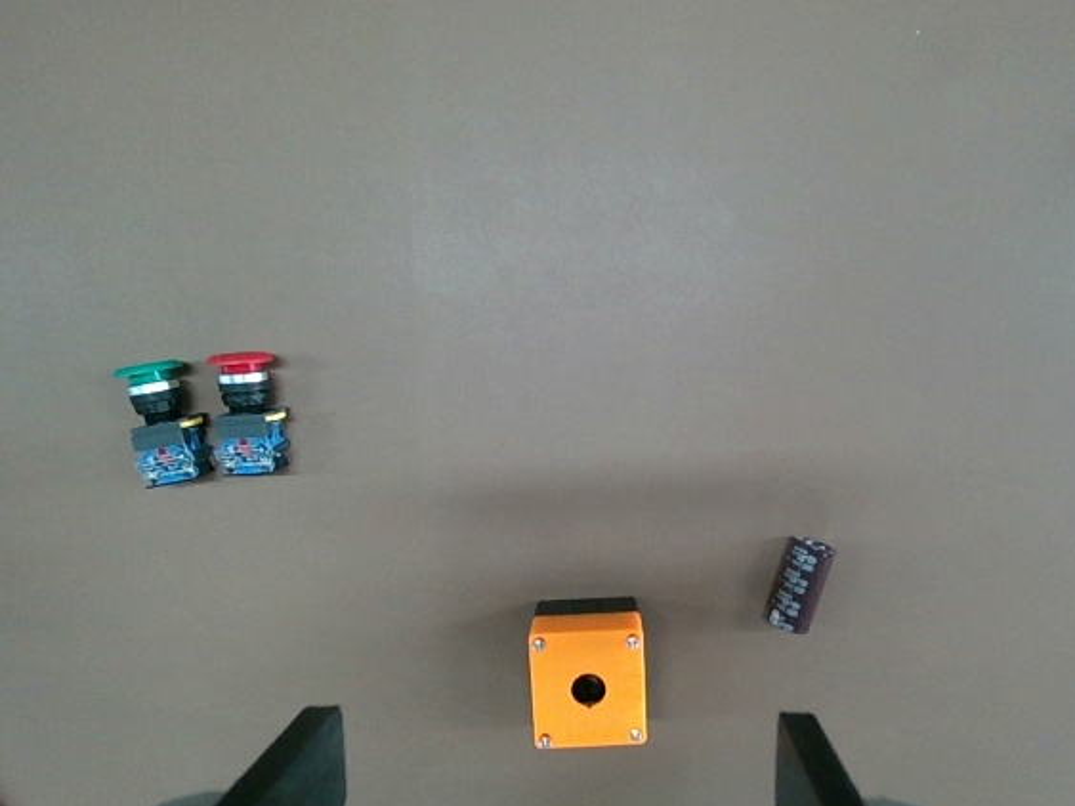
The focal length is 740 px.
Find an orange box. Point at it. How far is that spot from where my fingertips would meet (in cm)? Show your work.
Where the fingertips would meet: pixel (567, 730), depth ≈ 16.4 cm
Orange box: pixel (587, 640), depth ≈ 46.4 cm
Ahead = object depth - fingertip depth = 46.4 - 16.4 = 30.0 cm
Right of the fingertips ≈ -0.7 cm
Down from the fingertips ≈ 5.3 cm
Total distance = √(ahead² + right² + down²) = √(30.0² + (-0.7)² + 5.3²) = 30.5 cm
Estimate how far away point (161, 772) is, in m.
0.534
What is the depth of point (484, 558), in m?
0.515
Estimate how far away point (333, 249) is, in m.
0.477
